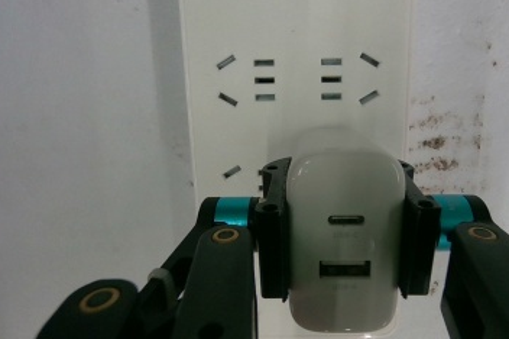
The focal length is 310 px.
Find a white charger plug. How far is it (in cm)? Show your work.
Pixel: (346, 176)
Endpoints: (291, 229), (399, 229)
Size in pixels = 399 - 291 = 108 px
Real size ≈ 2.9 cm
Depth = focal length · real size / size in pixels = 310 · 2.9 / 108 = 8.3 cm
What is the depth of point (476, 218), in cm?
8.1
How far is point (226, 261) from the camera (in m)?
0.062
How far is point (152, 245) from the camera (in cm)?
16.3
